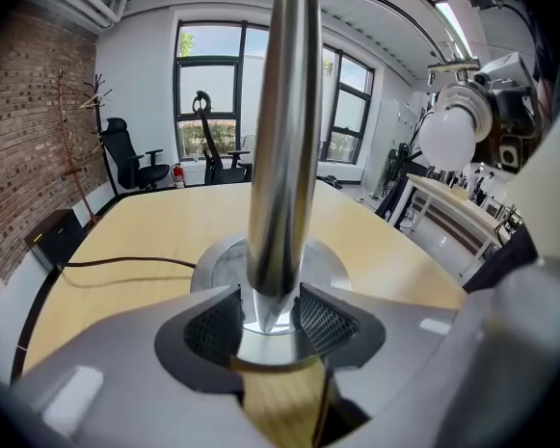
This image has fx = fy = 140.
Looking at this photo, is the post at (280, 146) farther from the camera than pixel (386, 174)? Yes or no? No
